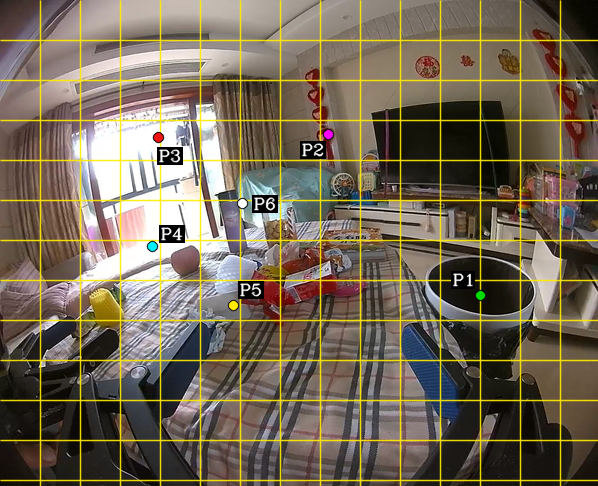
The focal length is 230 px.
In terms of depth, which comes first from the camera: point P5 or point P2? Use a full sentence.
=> Comparing point P5 and point P2, the smaller distance from the camera belongs to point P5.
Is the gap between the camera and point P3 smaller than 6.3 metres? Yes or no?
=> yes
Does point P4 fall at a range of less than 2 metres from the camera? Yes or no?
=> no
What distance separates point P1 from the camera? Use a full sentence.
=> Point P1 appears at a camera distance of 0.4 metres.
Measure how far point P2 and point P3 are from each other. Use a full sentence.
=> A string stretched from point P2 to point P3 would measure 2.8 metres.
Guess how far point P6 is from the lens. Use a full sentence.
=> The distance between the lens and point P6 is 2.6 metres.
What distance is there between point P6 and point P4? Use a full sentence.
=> The 3D distance between point P6 and point P4 comes to 1.8 metres.
